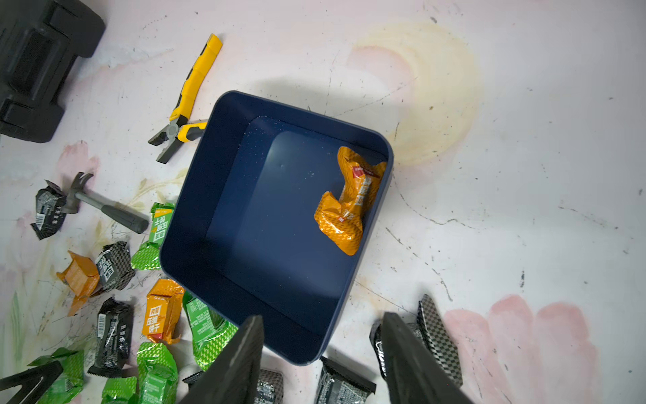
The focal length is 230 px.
> If the black packet at x=115, y=313 and the orange packet at x=337, y=216 were packed into a tray keeping their left-to-right order from the photo, which end would the black packet at x=115, y=313 go in, right or left?
a) left
b) right
a)
> A tray lid slides in from the camera's right side. Which is hidden first: the green packet at x=146, y=256 or the orange packet at x=337, y=216?
a) the green packet
b) the orange packet
b)
> Pushing it away from the image centre, which direction does the green packet at x=146, y=256 go: left or right?
a) right
b) left
b)
